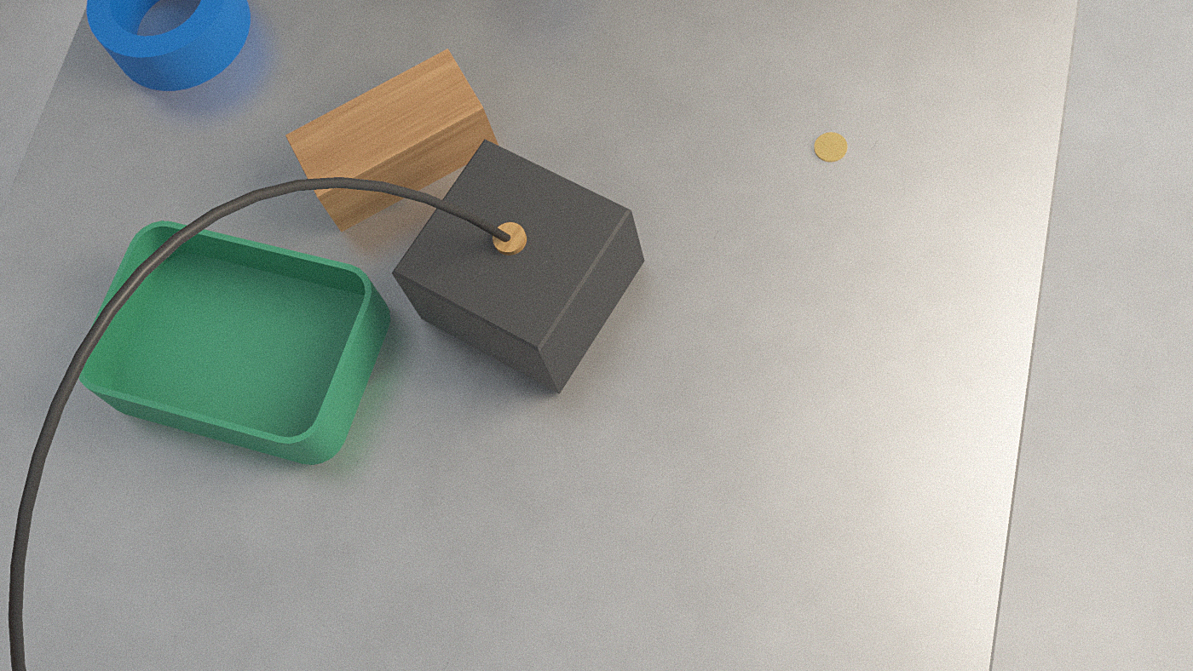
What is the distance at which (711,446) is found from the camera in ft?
3.150

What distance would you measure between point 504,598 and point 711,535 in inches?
5.56

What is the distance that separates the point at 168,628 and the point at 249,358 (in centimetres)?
19.6

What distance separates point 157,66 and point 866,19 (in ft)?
1.764

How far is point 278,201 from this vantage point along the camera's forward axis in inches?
42.55

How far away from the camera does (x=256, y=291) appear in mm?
1051

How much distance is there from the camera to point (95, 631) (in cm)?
97.2

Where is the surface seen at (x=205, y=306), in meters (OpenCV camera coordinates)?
(-0.285, -0.021, 1.052)

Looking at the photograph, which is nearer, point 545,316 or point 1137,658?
point 545,316

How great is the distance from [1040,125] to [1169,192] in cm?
84.4

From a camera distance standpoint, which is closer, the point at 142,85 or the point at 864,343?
the point at 864,343

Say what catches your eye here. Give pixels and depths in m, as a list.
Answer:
- coin (830, 146): 1.030 m
- block (394, 137): 1.021 m

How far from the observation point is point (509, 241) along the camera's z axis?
941 mm

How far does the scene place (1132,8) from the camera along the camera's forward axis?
6.126 feet

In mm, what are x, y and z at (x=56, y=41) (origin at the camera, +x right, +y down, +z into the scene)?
(-786, -429, 2098)

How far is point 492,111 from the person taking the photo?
3.557 feet

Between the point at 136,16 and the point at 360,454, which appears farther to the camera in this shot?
the point at 136,16

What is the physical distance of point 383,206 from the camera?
1.062 metres
